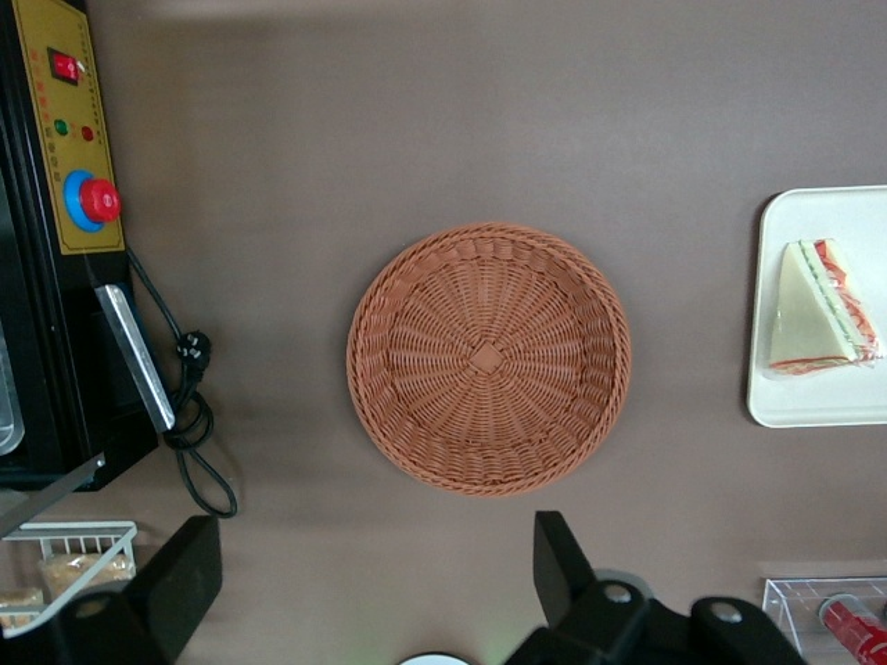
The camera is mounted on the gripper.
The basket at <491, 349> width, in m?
0.291 m.
